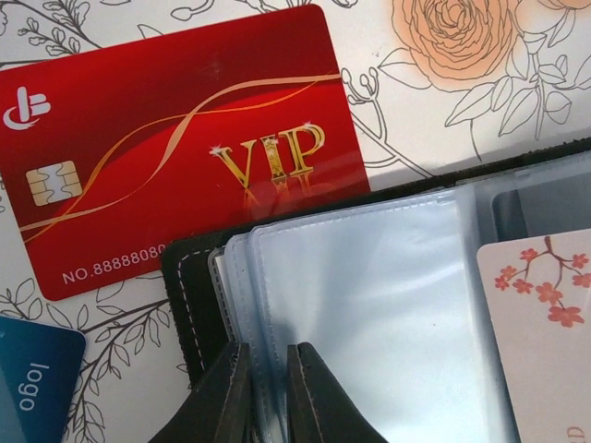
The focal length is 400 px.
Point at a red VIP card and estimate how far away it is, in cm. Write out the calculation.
Position in the image: (174, 136)
Edges: (7, 192), (343, 91)
Size in pixels = √((343 - 7)² + (192 - 91)²) = 351 px
Real size ≈ 8.5 cm
Distance = focal length · real size / size in pixels = 400 · 8.5 / 351 = 9.7 cm
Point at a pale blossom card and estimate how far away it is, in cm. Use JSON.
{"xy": [566, 281], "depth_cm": 8.6}
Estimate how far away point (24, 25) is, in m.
0.090
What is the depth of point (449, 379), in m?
0.102
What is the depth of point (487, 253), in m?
0.093
